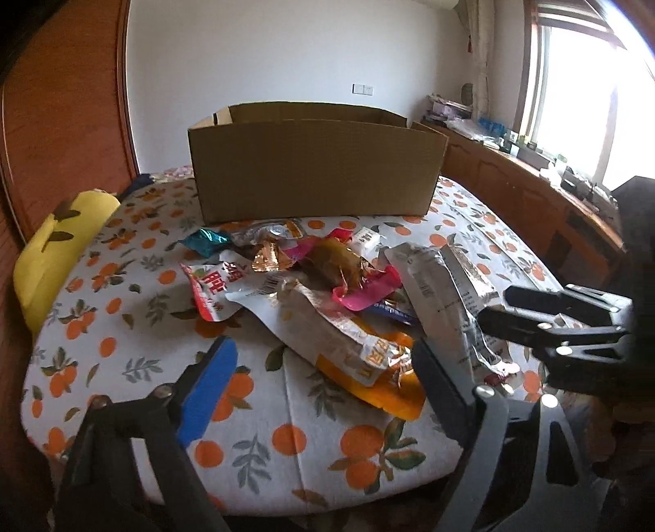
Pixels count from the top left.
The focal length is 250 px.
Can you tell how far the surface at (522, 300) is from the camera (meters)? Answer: That's 0.16 m.
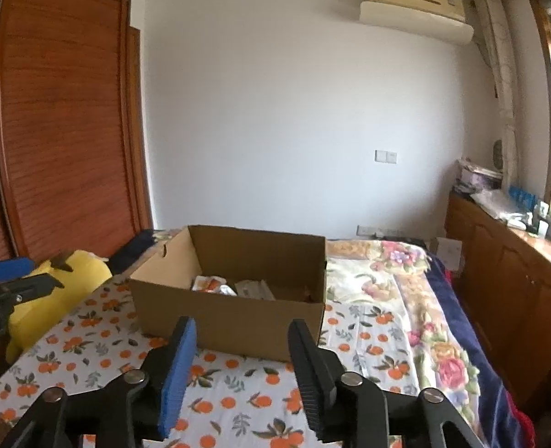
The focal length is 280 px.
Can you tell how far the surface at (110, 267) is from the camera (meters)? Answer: That's 0.99 m.
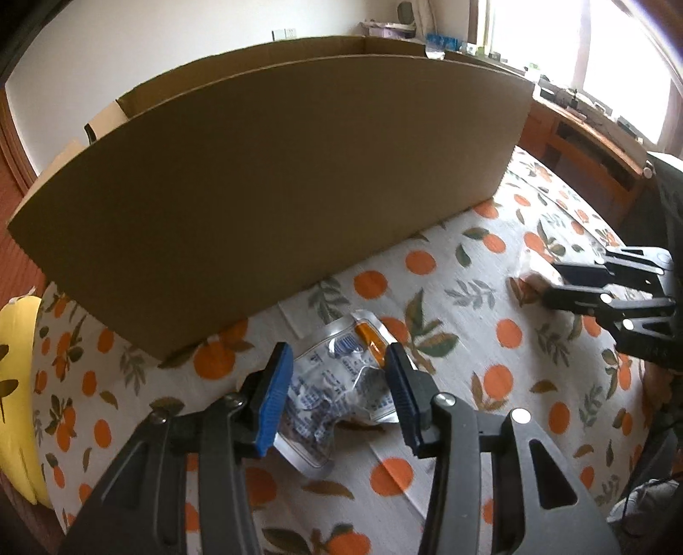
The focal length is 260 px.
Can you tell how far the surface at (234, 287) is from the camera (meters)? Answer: That's 0.12 m.
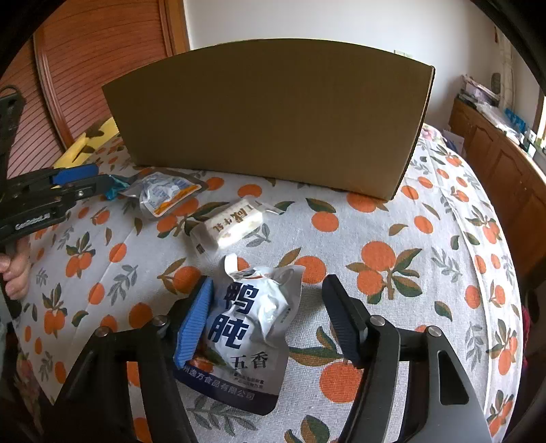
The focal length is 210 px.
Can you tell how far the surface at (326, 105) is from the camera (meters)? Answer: That's 0.12 m.
